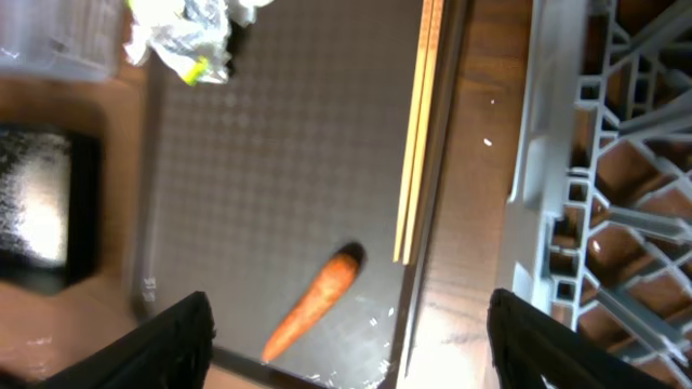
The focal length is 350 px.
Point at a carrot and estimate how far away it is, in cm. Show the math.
Location: (335, 279)
Opposite edges: (298, 301), (319, 317)
Size in pixels = sqrt((319 - 298)^2 + (317 - 301)^2) = 26 px
Physical size: about 2.2 cm
Depth = focal length * physical size / size in pixels = 350 * 2.2 / 26 = 29.6 cm
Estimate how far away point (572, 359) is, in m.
0.06
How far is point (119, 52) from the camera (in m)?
0.38
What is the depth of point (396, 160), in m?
0.28
